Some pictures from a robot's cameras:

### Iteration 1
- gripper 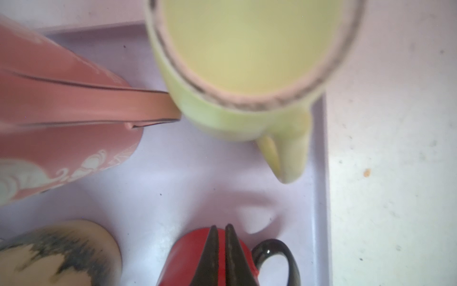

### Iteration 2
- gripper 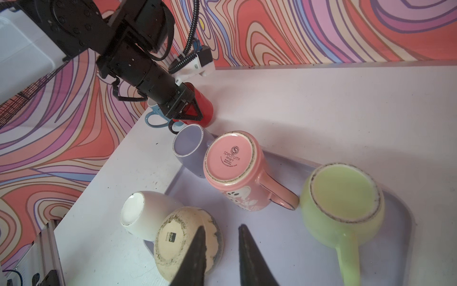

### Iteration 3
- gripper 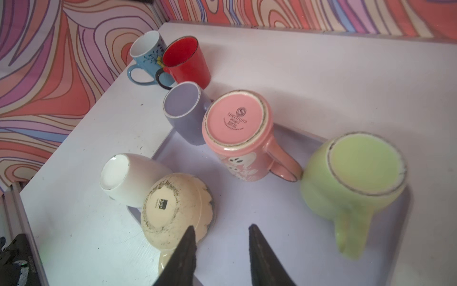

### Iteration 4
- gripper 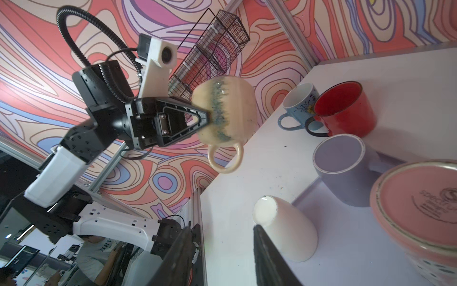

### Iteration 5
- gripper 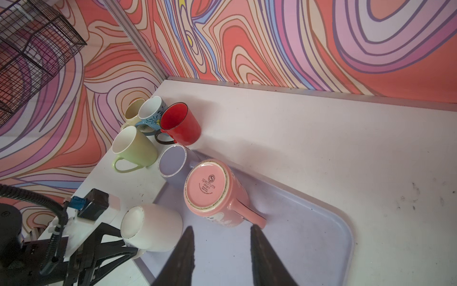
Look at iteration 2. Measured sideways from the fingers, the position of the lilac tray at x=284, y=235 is 102 mm right.
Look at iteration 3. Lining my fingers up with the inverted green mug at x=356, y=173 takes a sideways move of 122 mm right.
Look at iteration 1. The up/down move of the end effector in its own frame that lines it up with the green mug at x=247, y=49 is 89 mm up.
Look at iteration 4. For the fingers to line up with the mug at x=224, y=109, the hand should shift 9 mm right.
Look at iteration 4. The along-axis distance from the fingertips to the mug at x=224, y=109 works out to 140 mm.
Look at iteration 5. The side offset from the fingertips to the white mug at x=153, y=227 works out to 121 mm left.
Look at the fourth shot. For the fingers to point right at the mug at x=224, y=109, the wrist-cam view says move up.
